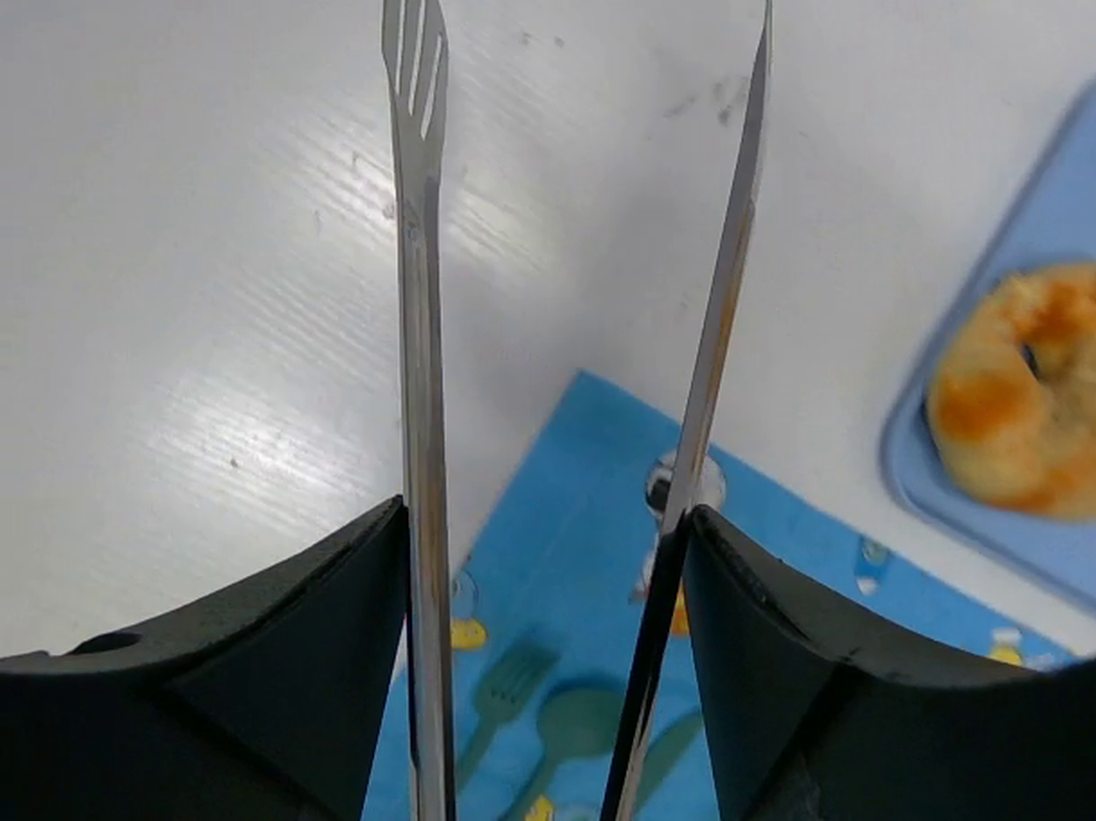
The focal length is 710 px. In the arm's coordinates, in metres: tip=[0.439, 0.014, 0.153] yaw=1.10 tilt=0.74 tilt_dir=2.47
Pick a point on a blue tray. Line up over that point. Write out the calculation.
Blue tray: at (1077, 209)
Where the gripper would land: (499, 417)
Error right in the picture: about 0.254 m
Error up in the picture: about 0.091 m
Picture right, in the arm's axes = (cos(yaw), sin(yaw)) = (cos(1.10), sin(1.10)) = (0.454, 0.891)
Picture up, in the arm's axes = (-sin(yaw), cos(yaw)) = (-0.891, 0.454)
Move = error right * picture right + error up * picture up = 0.254 * (0.454, 0.891) + 0.091 * (-0.891, 0.454) = (0.034, 0.268) m
New position = tip + move = (0.439, 0.014) + (0.034, 0.268) = (0.473, 0.282) m
Distance to move = sqrt(0.034^2 + 0.268^2) = 0.270 m
Lined up already (within 0.02 m)? 0.270 >= 0.02, so no
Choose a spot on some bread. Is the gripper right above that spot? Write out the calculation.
Bread: at (1046, 438)
Where the gripper would land: (499, 417)
Error right in the picture: about 0.213 m
Error up in the picture: about -0.004 m
Picture right, in the arm's axes = (cos(yaw), sin(yaw)) = (cos(1.10), sin(1.10)) = (0.454, 0.891)
Picture up, in the arm's axes = (-sin(yaw), cos(yaw)) = (-0.891, 0.454)
Move = error right * picture right + error up * picture up = 0.213 * (0.454, 0.891) + (-0.004) * (-0.891, 0.454) = (0.100, 0.188) m
New position = tip + move = (0.439, 0.014) + (0.100, 0.188) = (0.539, 0.202) m
Distance to move = sqrt(0.100^2 + 0.188^2) = 0.213 m
Lined up (within 0.02 m)? 0.213 >= 0.02, so no
